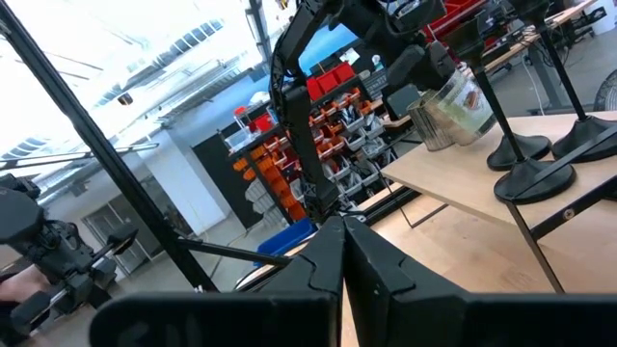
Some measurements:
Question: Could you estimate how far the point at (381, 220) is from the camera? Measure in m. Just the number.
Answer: 0.793

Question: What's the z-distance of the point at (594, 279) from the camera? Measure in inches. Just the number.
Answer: 13.6

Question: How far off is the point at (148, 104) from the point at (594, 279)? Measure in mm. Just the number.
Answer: 4417

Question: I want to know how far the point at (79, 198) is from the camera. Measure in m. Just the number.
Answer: 4.079

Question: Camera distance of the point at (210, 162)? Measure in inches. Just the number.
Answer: 168.3

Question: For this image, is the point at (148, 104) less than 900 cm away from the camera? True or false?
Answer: true

